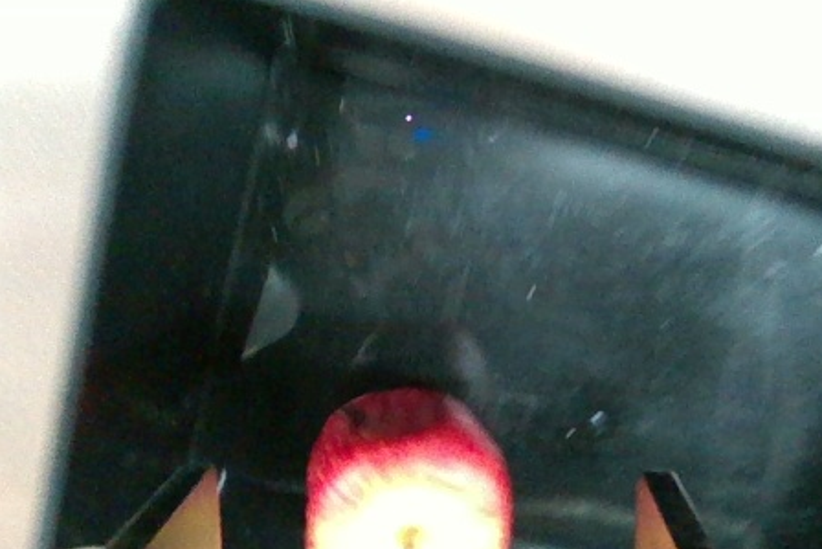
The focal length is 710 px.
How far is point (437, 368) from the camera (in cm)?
27.1
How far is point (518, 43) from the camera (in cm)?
25.3
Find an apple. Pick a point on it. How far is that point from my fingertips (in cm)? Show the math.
Where the fingertips would meet: at (427, 508), depth ≈ 16.4 cm
Apple: at (408, 504), depth ≈ 22.1 cm
Ahead = object depth − fingertip depth = 22.1 − 16.4 = 5.7 cm
Right of the fingertips ≈ -1.0 cm
Down from the fingertips ≈ 2.0 cm
Straight-line distance = √(ahead² + right² + down²) = √(5.7² + (-1.0)² + 2.0²) = 6.1 cm
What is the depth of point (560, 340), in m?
0.270
